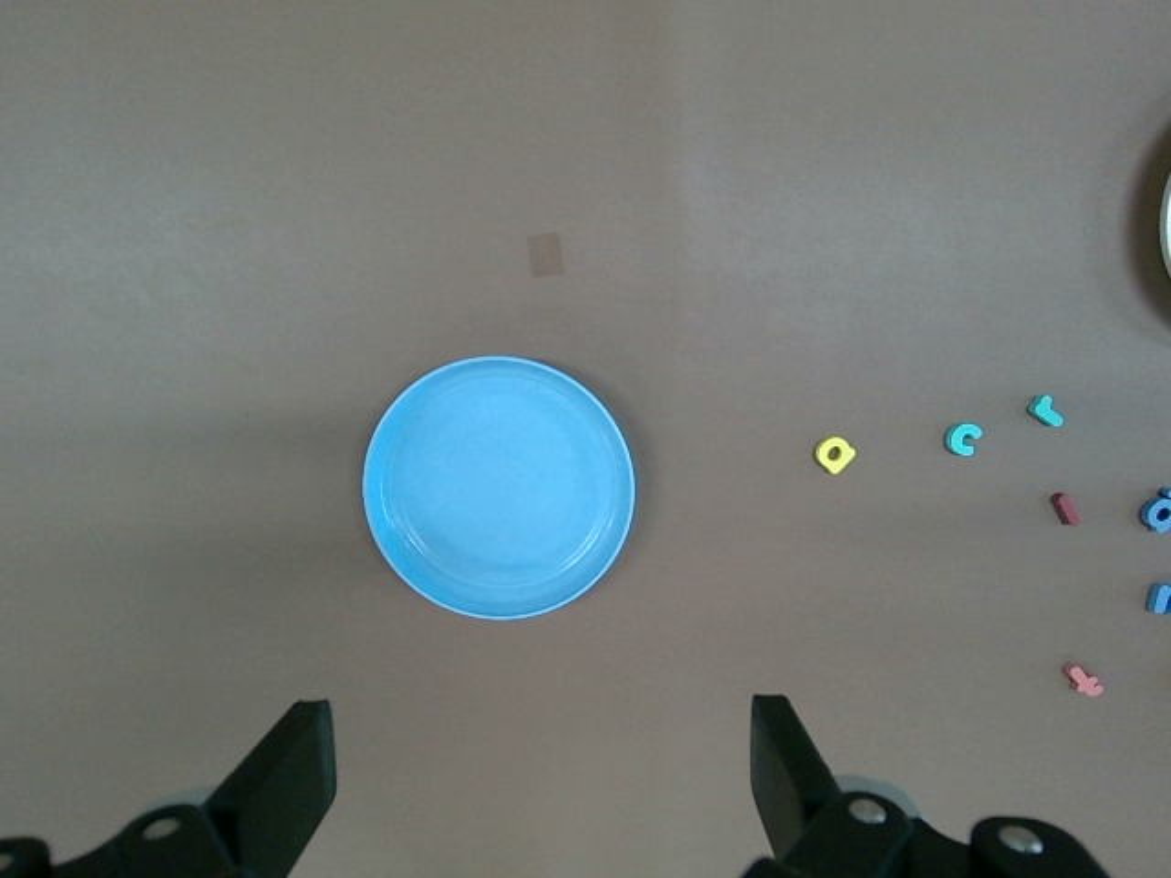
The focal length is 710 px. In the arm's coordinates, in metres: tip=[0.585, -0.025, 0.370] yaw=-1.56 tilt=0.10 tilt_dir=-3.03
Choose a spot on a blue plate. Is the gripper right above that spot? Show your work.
Blue plate: at (498, 487)
Spot straight below the gripper: (572, 439)
Gap right in the image ≈ -0.056 m
Gap up in the image ≈ -0.036 m
Image right, in the arm's axes = (cos(yaw), sin(yaw)) = (cos(-1.56), sin(-1.56)) = (0.011, -1.000)
Image up, in the arm's axes = (-sin(yaw), cos(yaw)) = (1.000, 0.011)
Move = gap right × image right + gap up × image up = -0.056 × (0.011, -1.000) + (-0.036) × (1.000, 0.011) = (-0.037, 0.056) m
New position = tip + move = (0.585, -0.025) + (-0.037, 0.056) = (0.548, 0.031) m
Distance to move = √((-0.037)² + 0.056²) = 0.067 m
Lined up (within 0.02 m)? 0.067 ≥ 0.02, so no
